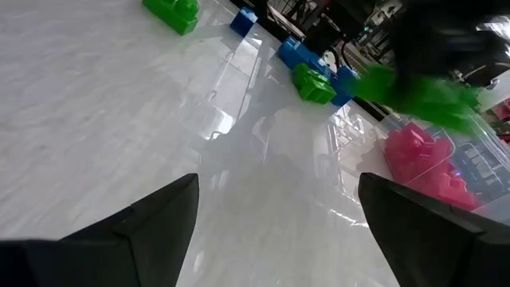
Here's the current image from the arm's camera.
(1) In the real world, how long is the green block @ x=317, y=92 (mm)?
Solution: 82
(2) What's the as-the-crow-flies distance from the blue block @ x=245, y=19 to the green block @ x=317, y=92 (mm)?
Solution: 172
